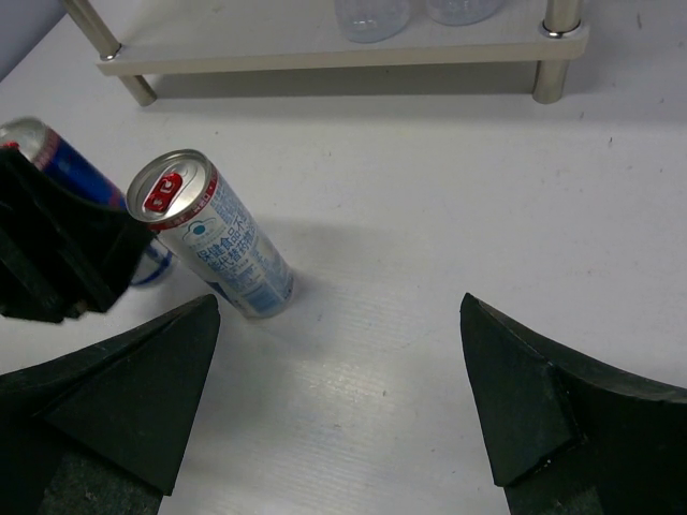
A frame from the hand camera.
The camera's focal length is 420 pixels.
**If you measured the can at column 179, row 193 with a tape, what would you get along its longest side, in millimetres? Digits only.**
137

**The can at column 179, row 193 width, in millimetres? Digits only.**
49

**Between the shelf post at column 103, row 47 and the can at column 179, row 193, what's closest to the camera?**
can

